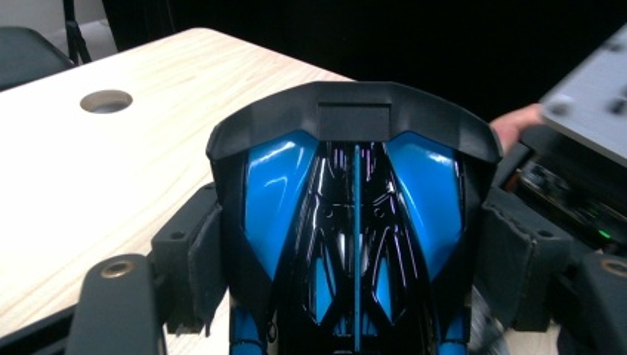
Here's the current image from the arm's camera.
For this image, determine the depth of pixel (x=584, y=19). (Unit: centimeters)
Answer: approximately 53.0 centimeters
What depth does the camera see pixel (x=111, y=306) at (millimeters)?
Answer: approximately 52 millimeters
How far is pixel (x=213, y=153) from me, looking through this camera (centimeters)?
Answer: approximately 7.8 centimeters
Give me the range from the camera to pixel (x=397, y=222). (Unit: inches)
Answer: approximately 3.0 inches
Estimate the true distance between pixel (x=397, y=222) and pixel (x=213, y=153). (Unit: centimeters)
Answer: approximately 4.7 centimeters
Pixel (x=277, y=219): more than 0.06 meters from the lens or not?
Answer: yes
